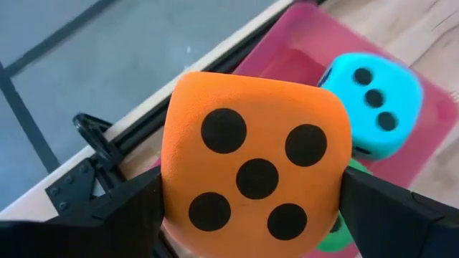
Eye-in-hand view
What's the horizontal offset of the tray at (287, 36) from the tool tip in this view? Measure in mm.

Approximately 57 millimetres right.

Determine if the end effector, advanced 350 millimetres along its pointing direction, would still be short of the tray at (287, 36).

No

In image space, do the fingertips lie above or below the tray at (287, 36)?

In the photo, the fingertips are below the tray at (287, 36).

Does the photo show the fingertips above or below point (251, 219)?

The fingertips appear above point (251, 219) in the photo.

